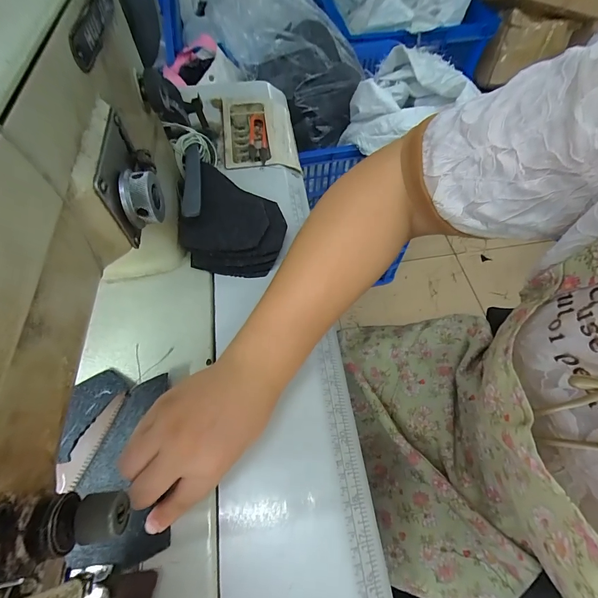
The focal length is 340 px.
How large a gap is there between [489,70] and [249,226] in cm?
137.1

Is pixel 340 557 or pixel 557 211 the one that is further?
pixel 340 557

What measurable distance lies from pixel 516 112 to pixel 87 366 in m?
0.394

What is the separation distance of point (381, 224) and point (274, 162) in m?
0.234

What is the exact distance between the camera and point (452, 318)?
499 millimetres

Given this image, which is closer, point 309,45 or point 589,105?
point 589,105

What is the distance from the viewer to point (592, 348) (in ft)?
0.644

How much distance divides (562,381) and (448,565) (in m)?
0.277

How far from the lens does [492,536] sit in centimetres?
33.2

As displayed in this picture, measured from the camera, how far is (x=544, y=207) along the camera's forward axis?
224 millimetres

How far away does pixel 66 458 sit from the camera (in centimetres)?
27.2

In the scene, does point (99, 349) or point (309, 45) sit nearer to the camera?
point (99, 349)

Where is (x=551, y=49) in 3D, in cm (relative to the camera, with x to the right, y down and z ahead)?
(85.6, -84.5, 114.4)

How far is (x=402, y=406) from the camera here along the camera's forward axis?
433 mm

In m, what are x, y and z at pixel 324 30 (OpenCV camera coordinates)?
(0.050, -0.534, 0.672)

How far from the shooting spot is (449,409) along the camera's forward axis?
1.365ft

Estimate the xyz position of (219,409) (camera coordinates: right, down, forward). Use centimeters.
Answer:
(-5.5, 7.7, 23.6)

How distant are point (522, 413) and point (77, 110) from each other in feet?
1.089

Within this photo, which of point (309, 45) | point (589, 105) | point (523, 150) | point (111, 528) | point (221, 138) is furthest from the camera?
point (309, 45)

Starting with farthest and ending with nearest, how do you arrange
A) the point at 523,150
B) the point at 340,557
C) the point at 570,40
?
the point at 570,40, the point at 340,557, the point at 523,150

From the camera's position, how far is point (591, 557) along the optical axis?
0.179 m

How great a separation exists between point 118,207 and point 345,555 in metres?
0.295

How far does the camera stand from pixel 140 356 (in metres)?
0.323
